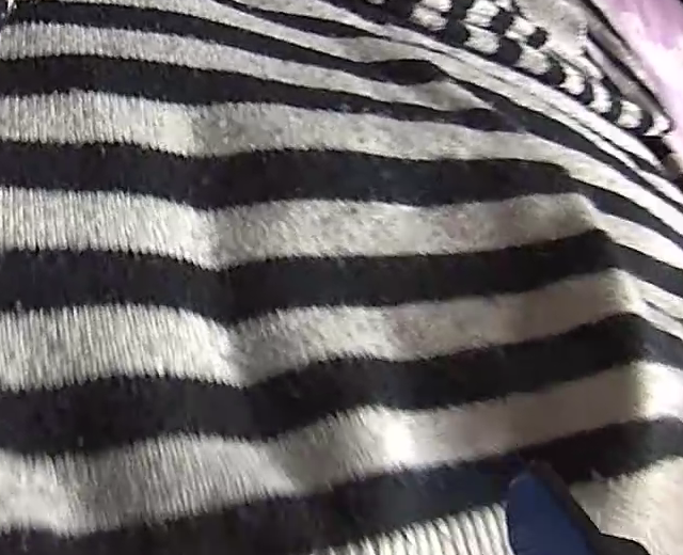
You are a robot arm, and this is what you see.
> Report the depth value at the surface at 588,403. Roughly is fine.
about 16 cm
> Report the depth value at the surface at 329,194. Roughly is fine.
about 16 cm
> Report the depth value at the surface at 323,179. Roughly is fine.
about 16 cm
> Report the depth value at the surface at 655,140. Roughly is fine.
about 37 cm
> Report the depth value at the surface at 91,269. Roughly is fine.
about 12 cm
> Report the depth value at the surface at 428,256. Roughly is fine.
about 17 cm
